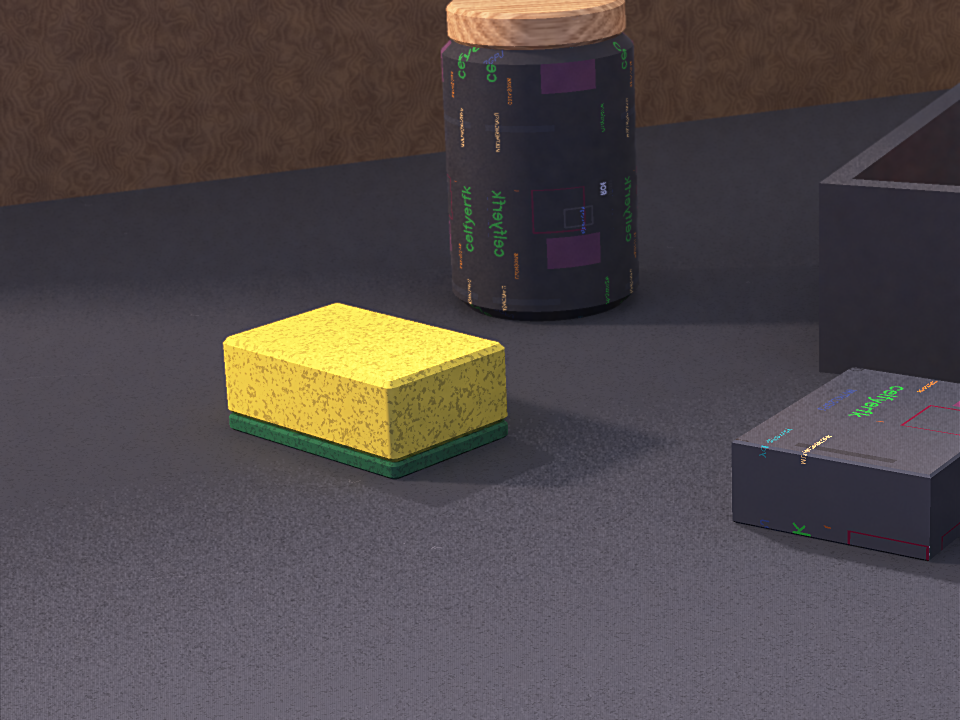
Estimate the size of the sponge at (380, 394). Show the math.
Real size ≈ 10.8 cm
Edge pixels: (224, 356), (507, 426)
Size in pixels = √((507 − 224)² + (426 − 356)²) = 292 px
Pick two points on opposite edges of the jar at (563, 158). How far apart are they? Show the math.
Real size ≈ 7.9 cm
Edge pixels: (446, 161), (635, 157)
Size in pixels = √((635 − 446)² + (161 − 157)²) = 189 px
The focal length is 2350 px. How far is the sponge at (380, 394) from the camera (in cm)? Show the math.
Distance from the camera = focal length × real size ÷ size in pixels = 2350 × 10.8 ÷ 292 = 86.9 cm
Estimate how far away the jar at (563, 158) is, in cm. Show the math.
Distance from the camera = focal length × real size ÷ size in pixels = 2350 × 7.9 ÷ 189 = 98.2 cm
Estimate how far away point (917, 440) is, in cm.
74.7
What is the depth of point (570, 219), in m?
0.970
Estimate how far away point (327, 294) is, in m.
1.042
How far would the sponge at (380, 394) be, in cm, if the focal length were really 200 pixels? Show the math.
Distance from the camera = focal length × real size ÷ size in pixels = 200 × 10.8 ÷ 292 = 7.4 cm
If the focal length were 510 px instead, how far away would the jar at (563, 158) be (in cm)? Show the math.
Distance from the camera = focal length × real size ÷ size in pixels = 510 × 7.9 ÷ 189 = 21.3 cm
